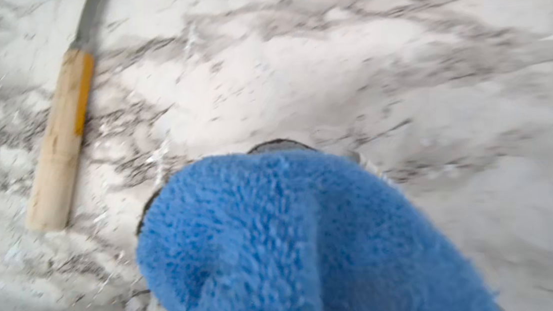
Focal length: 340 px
**What's the span of the wooden handle located at x=47, y=214 along its longest direction? Answer in a sentence.**
It measures roughly 12.6 cm.

**Find the depth of the wooden handle located at x=47, y=214. Answer in a sentence.**
It's about 22.2 cm away.

